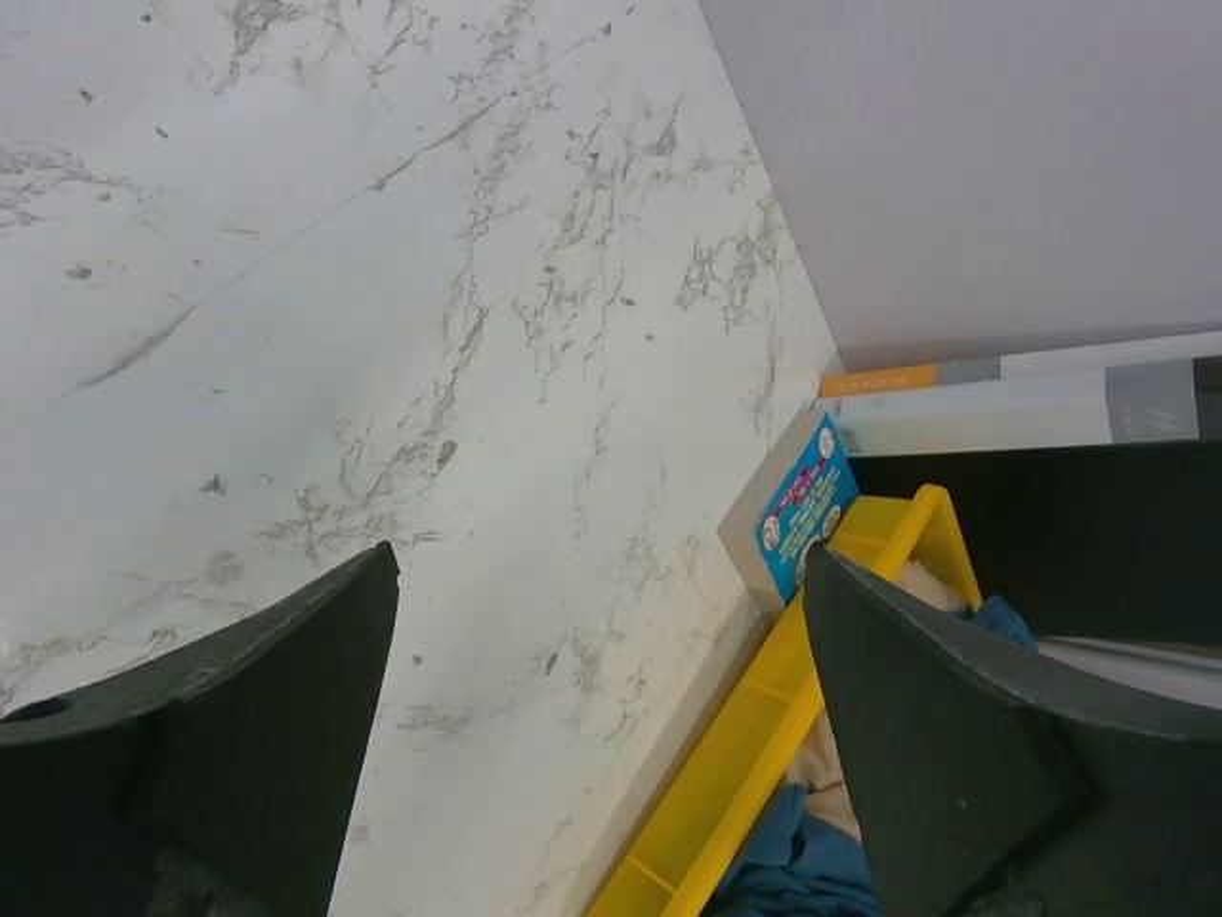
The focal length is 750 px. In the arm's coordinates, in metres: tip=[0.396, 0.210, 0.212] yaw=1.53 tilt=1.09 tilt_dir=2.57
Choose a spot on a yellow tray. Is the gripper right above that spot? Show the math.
Yellow tray: pixel (673, 868)
Spot straight below the gripper: (251, 517)
Error right in the image: about 0.201 m
Error up in the image: about -0.198 m
Image right, in the arm's axes = (cos(yaw), sin(yaw)) = (cos(1.53), sin(1.53)) = (0.041, 0.999)
Image up, in the arm's axes = (-sin(yaw), cos(yaw)) = (-0.999, 0.041)
Move = error right * image right + error up * image up = 0.201 * (0.041, 0.999) + (-0.198) * (-0.999, 0.041) = (0.206, 0.193) m
Goal = tip + move = (0.396, 0.210) + (0.206, 0.193) = (0.602, 0.403) m
Length of the move = sqrt(0.206^2 + 0.193^2) = 0.282 m
Lined up (within 0.02 m)? 0.282 >= 0.02, so no
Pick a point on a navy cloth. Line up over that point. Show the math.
Navy cloth: pixel (799, 868)
Spot straight below the gripper: (251, 517)
Error right in the image: about 0.253 m
Error up in the image: about -0.201 m
Image right, in the arm's axes = (cos(yaw), sin(yaw)) = (cos(1.53), sin(1.53)) = (0.041, 0.999)
Image up, in the arm's axes = (-sin(yaw), cos(yaw)) = (-0.999, 0.041)
Move = error right * image right + error up * image up = 0.253 * (0.041, 0.999) + (-0.201) * (-0.999, 0.041) = (0.211, 0.245) m
Goal = tip + move = (0.396, 0.210) + (0.211, 0.245) = (0.607, 0.455) m
Length of the move = sqrt(0.211^2 + 0.245^2) = 0.323 m
Lined up before moving (within 0.02 m)? 0.323 >= 0.02, so no
